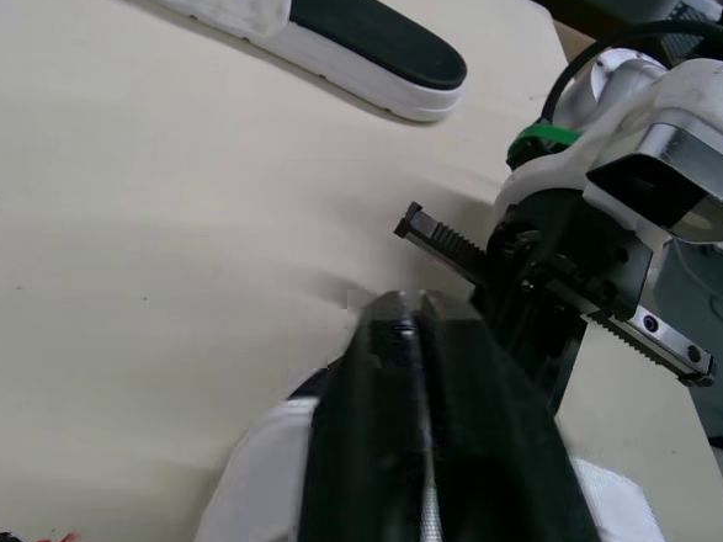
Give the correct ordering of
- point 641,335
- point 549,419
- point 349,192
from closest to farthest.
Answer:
point 549,419, point 641,335, point 349,192

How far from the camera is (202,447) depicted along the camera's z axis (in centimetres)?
14.9

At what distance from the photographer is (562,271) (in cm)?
15.5

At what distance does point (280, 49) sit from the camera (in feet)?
0.953

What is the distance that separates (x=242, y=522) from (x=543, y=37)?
567 millimetres

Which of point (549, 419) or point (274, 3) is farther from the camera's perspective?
point (274, 3)

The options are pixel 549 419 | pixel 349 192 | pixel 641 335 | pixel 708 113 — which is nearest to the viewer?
pixel 549 419

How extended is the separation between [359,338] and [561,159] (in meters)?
0.130

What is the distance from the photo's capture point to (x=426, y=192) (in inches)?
10.69

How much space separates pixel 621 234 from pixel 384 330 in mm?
125

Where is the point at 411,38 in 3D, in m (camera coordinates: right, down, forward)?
(0.034, -0.155, 0.322)

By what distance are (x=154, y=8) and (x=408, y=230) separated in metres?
0.215

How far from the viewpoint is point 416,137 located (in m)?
0.303

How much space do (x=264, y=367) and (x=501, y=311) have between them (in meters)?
0.087

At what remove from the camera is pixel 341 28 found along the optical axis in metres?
0.294

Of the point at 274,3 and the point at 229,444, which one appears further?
the point at 274,3

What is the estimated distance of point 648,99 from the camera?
0.429 feet

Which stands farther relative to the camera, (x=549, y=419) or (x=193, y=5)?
(x=193, y=5)

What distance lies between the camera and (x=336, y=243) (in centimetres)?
22.0

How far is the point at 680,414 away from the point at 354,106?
0.812ft

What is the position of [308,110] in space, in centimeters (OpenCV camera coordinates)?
(-3.0, -9.1, 27.6)

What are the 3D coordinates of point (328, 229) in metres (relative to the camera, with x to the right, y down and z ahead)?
(-0.015, -0.019, 0.223)

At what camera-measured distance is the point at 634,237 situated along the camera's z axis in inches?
6.52
